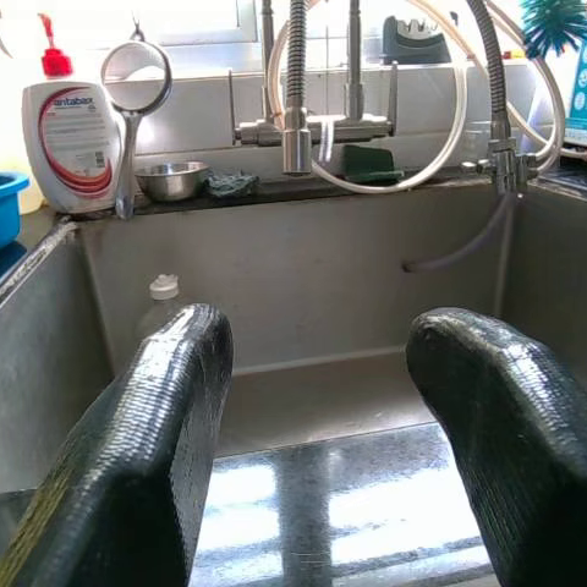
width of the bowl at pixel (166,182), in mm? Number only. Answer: 72
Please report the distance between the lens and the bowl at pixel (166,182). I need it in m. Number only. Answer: 0.532
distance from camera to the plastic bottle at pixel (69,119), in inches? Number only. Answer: 19.4
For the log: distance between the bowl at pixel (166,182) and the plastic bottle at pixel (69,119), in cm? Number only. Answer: 11.3
